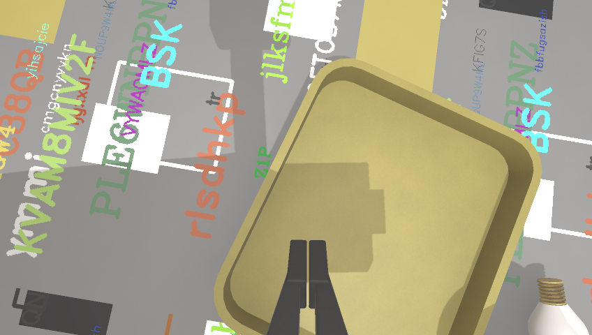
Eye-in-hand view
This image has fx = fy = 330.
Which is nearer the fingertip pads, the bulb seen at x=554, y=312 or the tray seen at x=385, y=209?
tray
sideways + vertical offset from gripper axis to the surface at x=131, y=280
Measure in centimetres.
10.0 left, then 4.7 down
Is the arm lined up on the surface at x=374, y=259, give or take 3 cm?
nope
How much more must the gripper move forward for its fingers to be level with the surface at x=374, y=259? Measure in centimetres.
4.7
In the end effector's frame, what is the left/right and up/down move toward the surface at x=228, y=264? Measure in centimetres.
4.0 left, then 2.6 down
